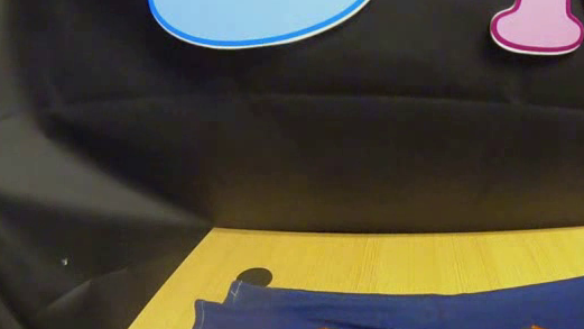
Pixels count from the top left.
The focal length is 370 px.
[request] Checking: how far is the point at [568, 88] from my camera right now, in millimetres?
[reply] 307 millimetres
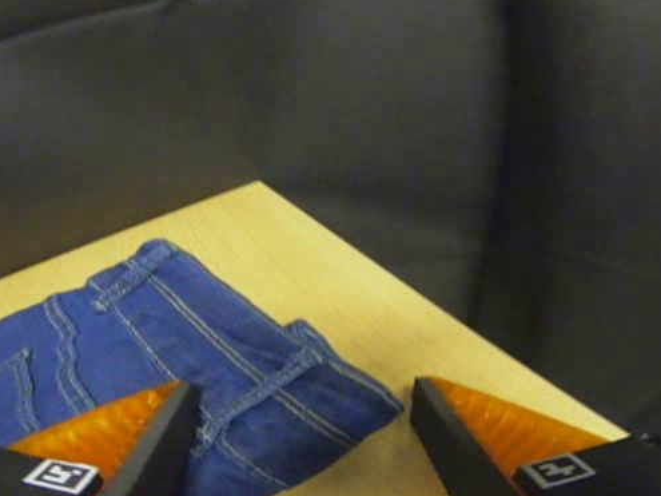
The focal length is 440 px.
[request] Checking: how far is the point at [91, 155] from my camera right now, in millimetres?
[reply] 248 millimetres
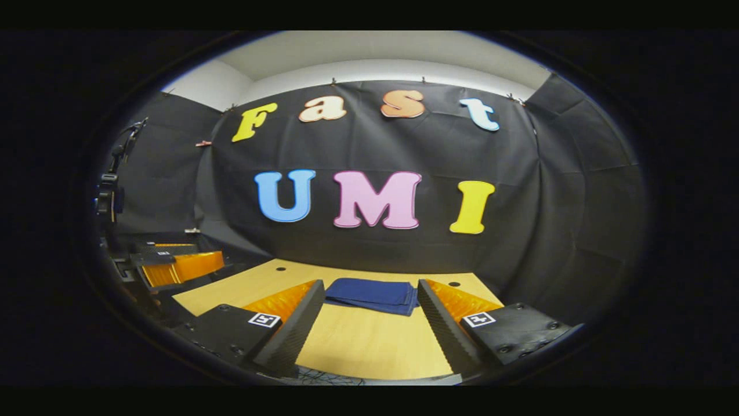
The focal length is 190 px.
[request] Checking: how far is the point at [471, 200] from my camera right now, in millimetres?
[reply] 690 millimetres
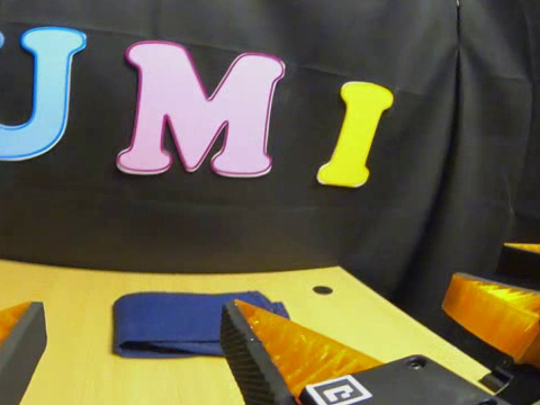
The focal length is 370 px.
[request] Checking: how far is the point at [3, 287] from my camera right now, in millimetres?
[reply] 621 millimetres
